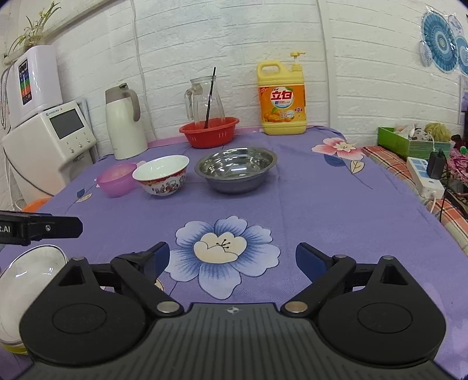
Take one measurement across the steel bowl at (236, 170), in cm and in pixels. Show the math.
Physical span: about 11.8 cm
Edge pixels: (201, 176), (274, 165)
Span in pixels = sqrt((274 - 201)^2 + (176 - 165)^2) = 74 px
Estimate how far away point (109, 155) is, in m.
0.760
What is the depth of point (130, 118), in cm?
64.7
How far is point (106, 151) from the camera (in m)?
0.823
